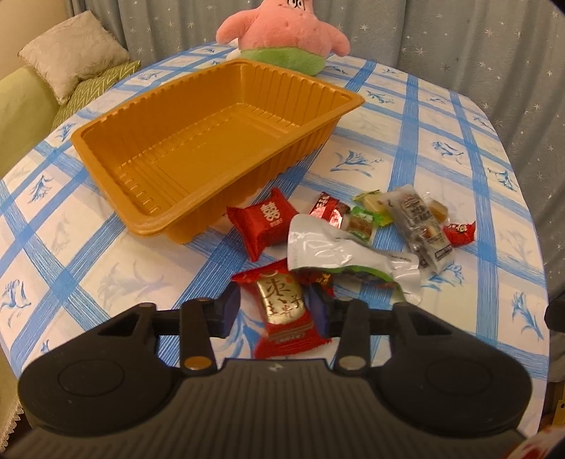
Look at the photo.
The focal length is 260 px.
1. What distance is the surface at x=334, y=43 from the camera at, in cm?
40.9
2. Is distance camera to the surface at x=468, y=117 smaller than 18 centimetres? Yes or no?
No.
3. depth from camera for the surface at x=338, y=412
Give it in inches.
1.7
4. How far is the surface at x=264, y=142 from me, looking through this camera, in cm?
30.7
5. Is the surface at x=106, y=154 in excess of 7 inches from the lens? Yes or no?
Yes.
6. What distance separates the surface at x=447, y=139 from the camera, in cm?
34.1
